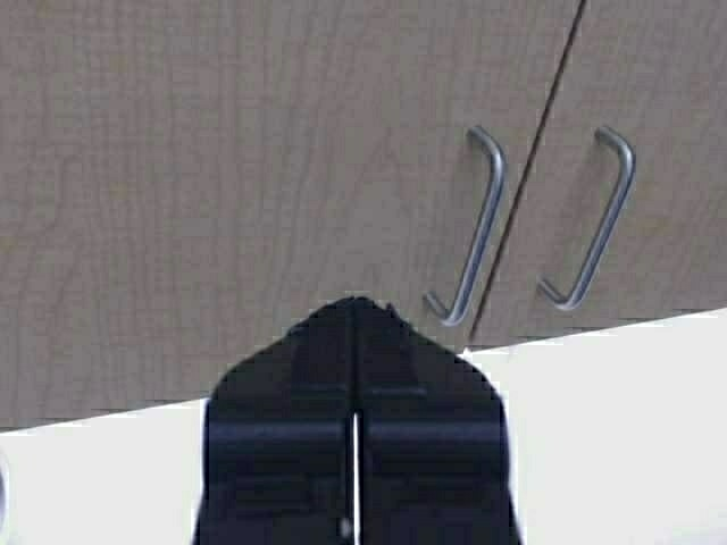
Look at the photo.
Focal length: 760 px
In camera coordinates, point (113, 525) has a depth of 0.652 m.
